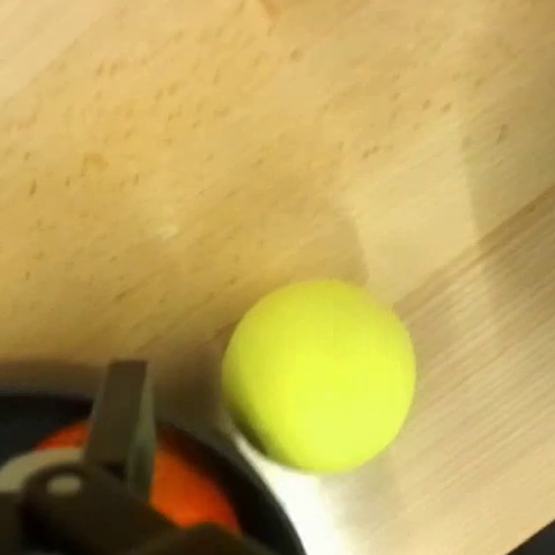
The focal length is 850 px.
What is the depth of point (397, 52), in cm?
25.8
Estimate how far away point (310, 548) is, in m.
0.328
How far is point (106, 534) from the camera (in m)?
0.100
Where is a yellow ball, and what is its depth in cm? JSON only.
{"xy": [318, 360], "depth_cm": 23.9}
